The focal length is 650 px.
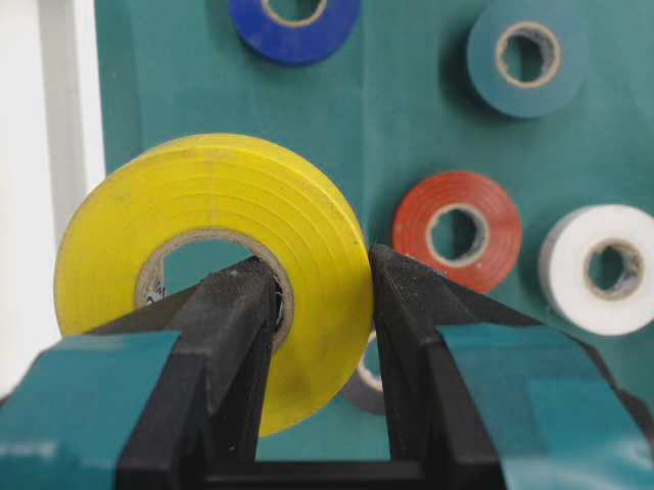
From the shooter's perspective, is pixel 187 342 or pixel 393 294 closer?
pixel 187 342

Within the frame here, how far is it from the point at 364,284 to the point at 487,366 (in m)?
0.063

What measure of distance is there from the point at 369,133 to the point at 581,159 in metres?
0.130

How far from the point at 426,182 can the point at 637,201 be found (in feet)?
0.446

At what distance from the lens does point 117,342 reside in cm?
9.5

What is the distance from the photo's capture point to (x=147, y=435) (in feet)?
0.244

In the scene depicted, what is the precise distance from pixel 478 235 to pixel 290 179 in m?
0.262

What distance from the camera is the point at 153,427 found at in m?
0.076

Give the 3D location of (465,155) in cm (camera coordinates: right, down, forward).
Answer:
(8.9, -5.1, 39.0)

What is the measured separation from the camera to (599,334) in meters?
0.380

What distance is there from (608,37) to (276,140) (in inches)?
8.26

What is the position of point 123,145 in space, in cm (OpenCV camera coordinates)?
(-11.3, -5.5, 37.9)

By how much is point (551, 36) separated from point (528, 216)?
105mm

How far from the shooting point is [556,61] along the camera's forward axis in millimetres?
371

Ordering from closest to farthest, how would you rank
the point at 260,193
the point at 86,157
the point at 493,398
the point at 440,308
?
the point at 493,398, the point at 440,308, the point at 260,193, the point at 86,157

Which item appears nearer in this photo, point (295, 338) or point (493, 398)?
point (493, 398)

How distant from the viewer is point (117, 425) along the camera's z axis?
0.076 m

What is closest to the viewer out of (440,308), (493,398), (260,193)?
(493,398)

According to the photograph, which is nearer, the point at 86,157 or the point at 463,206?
the point at 86,157

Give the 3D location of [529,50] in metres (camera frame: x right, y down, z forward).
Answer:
(0.127, -0.114, 0.388)

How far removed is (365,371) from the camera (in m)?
0.378

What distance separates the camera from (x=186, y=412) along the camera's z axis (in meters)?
0.083

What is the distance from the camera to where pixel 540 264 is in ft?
1.283
